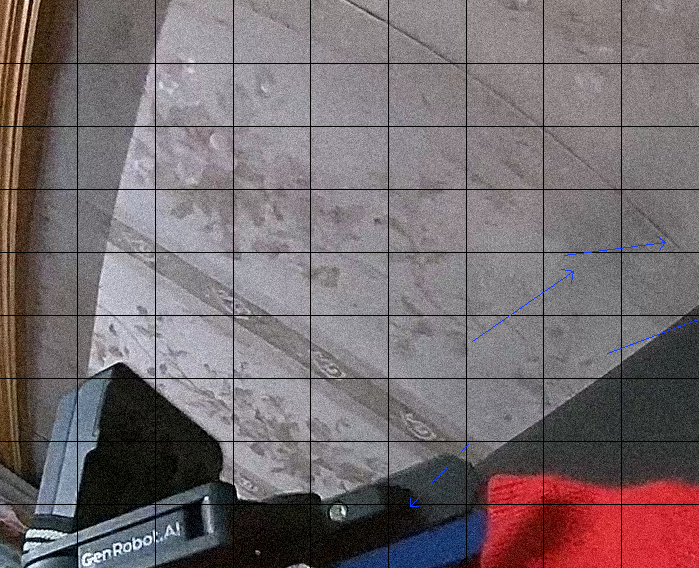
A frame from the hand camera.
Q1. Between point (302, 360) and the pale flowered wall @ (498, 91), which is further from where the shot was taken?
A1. Point (302, 360).

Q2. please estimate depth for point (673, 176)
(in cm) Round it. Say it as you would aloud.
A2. Twenty-one centimetres.

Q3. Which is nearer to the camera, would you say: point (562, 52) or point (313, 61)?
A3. Point (562, 52).

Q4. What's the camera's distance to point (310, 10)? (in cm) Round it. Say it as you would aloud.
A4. Twenty-three centimetres.

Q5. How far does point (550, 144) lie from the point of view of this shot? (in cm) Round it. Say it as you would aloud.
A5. Twenty-two centimetres.

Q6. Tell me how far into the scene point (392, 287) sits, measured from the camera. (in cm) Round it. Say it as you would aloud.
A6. Thirty centimetres.

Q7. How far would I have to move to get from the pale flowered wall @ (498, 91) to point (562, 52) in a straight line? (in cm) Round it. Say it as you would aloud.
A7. Three centimetres.

